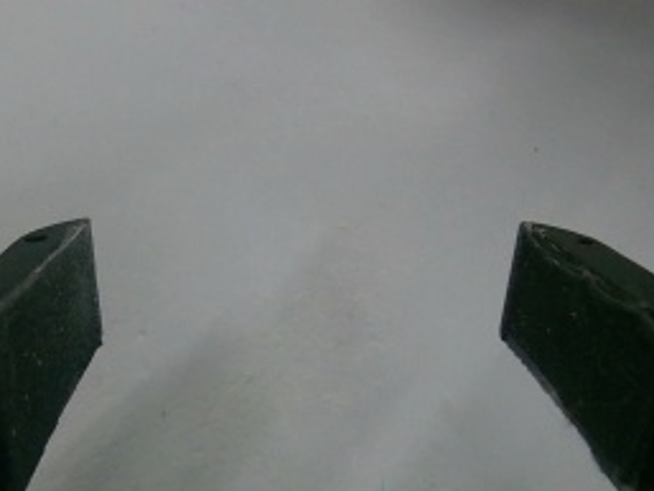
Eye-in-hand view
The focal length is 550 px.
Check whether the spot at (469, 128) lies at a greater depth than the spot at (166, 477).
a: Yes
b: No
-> a
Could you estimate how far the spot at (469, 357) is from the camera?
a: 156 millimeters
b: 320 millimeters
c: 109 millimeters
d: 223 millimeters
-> a
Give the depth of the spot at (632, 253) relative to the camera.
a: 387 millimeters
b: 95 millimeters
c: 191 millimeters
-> c
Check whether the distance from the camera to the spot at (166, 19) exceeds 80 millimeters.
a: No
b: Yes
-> b
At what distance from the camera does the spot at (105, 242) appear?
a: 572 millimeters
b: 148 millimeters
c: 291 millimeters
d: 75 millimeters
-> b
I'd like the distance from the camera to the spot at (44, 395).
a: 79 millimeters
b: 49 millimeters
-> a
